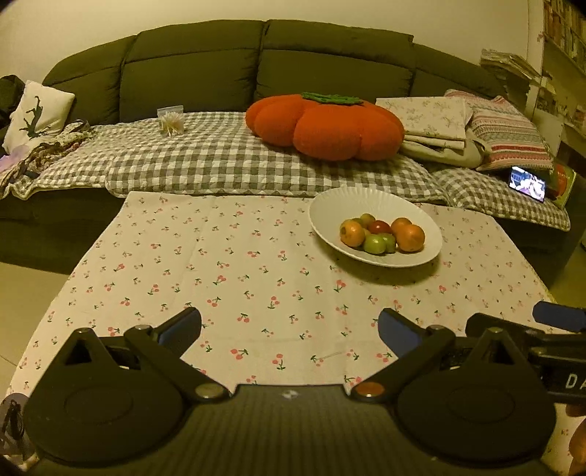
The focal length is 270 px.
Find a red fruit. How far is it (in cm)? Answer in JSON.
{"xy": [379, 226], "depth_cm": 40.0}
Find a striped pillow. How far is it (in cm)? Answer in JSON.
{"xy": [509, 136], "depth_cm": 56.0}
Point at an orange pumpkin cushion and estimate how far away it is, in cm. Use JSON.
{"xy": [326, 128], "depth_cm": 46.9}
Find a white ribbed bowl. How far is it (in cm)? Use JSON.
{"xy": [421, 216], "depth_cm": 42.7}
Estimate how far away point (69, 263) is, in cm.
61.6
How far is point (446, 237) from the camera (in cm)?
44.9
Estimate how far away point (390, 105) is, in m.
0.758
